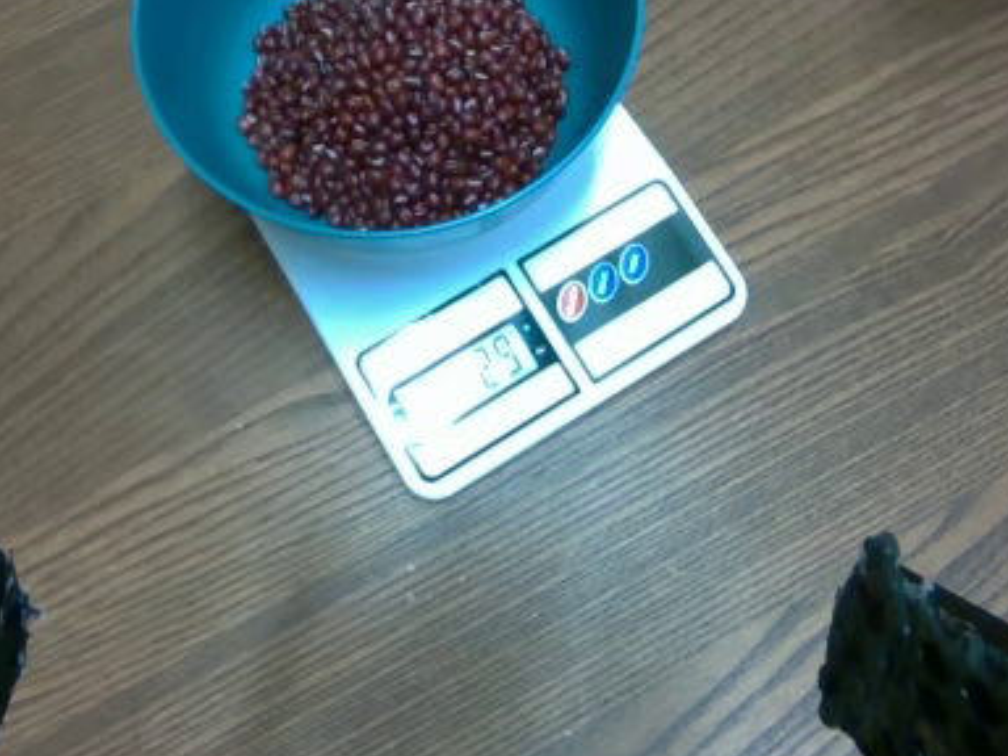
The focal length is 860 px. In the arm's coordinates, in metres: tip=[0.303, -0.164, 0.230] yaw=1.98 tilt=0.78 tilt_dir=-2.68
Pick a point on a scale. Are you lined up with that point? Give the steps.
Scale: at (339, 292)
Spot straight below the gripper: (466, 585)
Offset right in the image ≈ -0.048 m
Offset up in the image ≈ 0.108 m
Image right, in the arm's axes = (cos(yaw), sin(yaw)) = (cos(1.98), sin(1.98)) = (-0.398, 0.917)
Image up, in the arm's axes = (-sin(yaw), cos(yaw)) = (-0.917, -0.398)
Move = offset right * image right + offset up * image up = -0.048 * (-0.398, 0.917) + 0.108 * (-0.917, -0.398) = (-0.080, -0.087) m
Target = tip + move = (0.303, -0.164) + (-0.080, -0.087) = (0.223, -0.251) m
Length of the move = sqrt((-0.080)^2 + (-0.087)^2) = 0.118 m
Lined up (within 0.02 m)? 0.118 >= 0.02, so no
